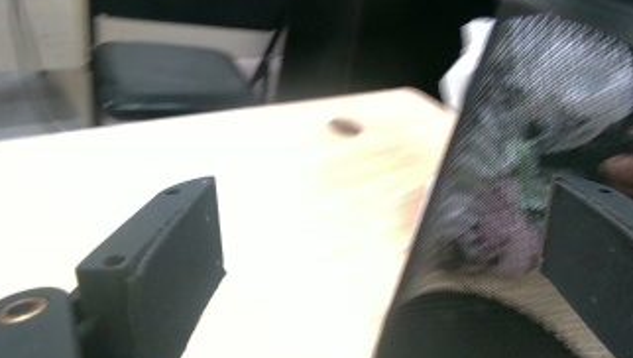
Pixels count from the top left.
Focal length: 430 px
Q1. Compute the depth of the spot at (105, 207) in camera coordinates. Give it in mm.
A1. 390 mm.

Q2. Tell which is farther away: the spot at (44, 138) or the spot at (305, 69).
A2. The spot at (305, 69).

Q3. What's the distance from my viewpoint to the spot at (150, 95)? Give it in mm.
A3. 1047 mm.

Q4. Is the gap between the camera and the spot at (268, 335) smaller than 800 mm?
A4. Yes.

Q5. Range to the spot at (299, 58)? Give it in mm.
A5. 1667 mm.

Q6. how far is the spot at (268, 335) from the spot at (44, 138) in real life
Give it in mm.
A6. 320 mm.

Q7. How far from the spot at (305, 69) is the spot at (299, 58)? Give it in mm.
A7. 56 mm.

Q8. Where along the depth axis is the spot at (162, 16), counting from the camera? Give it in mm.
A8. 952 mm.

